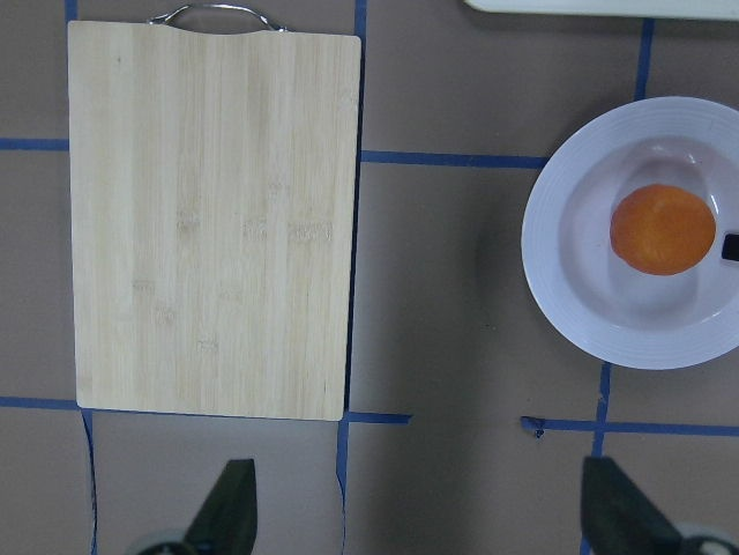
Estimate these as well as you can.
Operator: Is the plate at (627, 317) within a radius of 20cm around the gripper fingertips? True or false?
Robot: false
